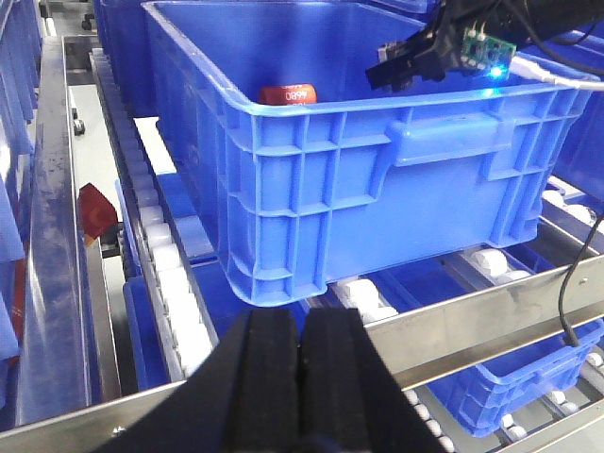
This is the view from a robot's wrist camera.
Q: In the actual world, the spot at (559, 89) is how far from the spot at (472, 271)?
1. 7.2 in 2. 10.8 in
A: 1
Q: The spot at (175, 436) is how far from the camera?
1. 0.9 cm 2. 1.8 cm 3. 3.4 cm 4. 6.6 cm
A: 4
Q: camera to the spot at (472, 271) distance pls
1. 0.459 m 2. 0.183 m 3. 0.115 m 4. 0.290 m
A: 1
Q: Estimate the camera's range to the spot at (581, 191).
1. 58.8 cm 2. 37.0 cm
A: 1
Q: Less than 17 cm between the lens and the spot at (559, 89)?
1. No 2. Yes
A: 1
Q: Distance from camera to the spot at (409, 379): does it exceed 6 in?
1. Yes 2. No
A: 1
